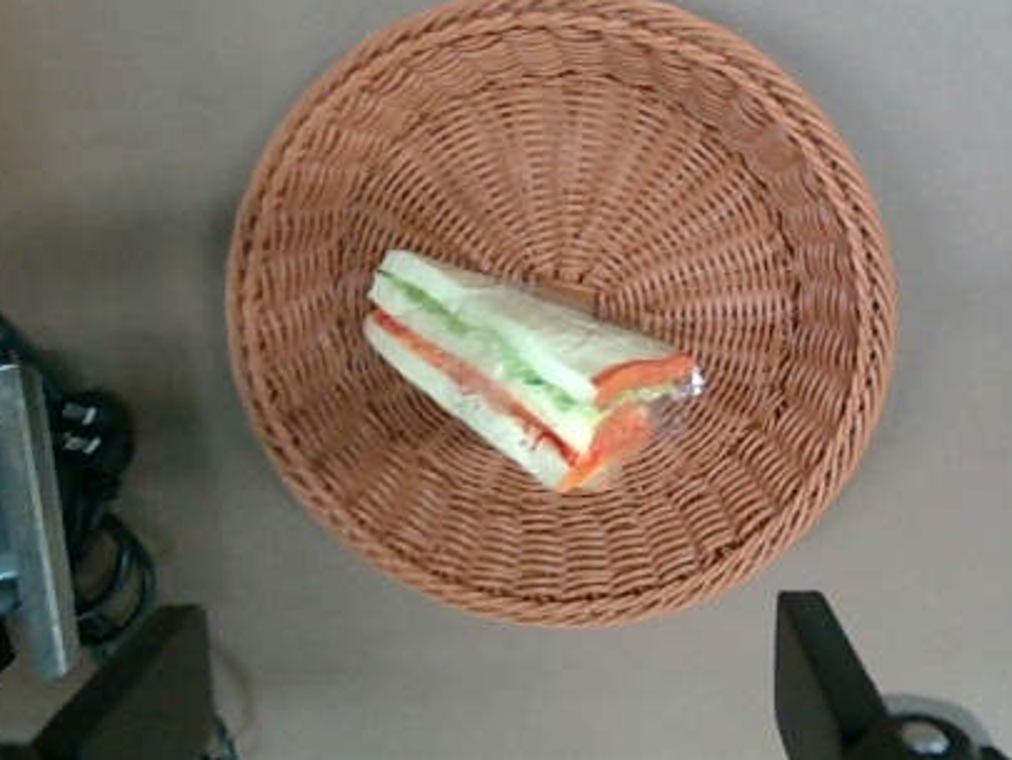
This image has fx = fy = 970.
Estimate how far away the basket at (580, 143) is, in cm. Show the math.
True size: about 29.9 cm
Edge pixels: (228, 305), (893, 305)
Apparent size = 893 - 228 = 665 px
Distance from the camera = focal length * true size / apparent size = 970 * 29.9 / 665 = 43.6 cm
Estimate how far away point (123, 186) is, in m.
0.472
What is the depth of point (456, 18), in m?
0.409
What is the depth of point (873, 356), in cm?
43.3
